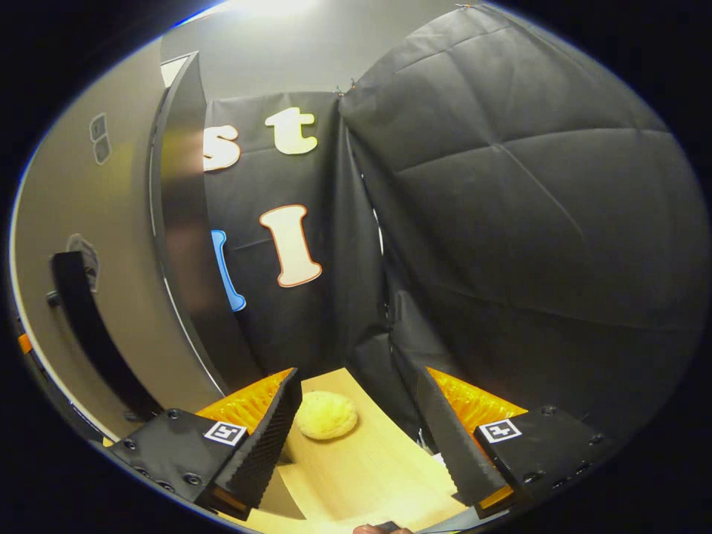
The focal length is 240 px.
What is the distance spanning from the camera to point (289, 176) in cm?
80.0

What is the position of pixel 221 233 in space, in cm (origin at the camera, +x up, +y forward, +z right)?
(12.5, 67.1, -43.2)

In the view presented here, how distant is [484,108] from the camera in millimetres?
324

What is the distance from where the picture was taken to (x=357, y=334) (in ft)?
3.013

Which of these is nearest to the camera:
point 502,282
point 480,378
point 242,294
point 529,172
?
point 529,172

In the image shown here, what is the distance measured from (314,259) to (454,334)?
1.836 ft

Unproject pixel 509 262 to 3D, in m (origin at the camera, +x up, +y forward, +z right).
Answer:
(0.013, 0.400, 0.302)

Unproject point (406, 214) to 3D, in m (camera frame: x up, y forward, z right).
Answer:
(0.176, 0.677, 0.150)

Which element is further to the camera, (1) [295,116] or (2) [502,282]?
(1) [295,116]

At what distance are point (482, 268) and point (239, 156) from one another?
34.67 inches

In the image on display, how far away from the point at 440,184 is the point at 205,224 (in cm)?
56.5

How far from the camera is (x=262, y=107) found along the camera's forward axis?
0.734 metres

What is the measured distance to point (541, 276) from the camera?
1.100 feet

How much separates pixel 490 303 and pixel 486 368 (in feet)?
0.819

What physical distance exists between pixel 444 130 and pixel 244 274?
76.0 centimetres

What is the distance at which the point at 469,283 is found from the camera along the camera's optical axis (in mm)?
525

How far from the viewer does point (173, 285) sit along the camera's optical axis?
0.241 metres

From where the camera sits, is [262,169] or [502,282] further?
[262,169]

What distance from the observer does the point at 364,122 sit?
27.90 inches

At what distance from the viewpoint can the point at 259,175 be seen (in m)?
0.753

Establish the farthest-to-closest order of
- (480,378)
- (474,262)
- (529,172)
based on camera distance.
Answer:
(480,378)
(474,262)
(529,172)

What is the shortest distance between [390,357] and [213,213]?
0.913 metres

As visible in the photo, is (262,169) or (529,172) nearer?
(529,172)
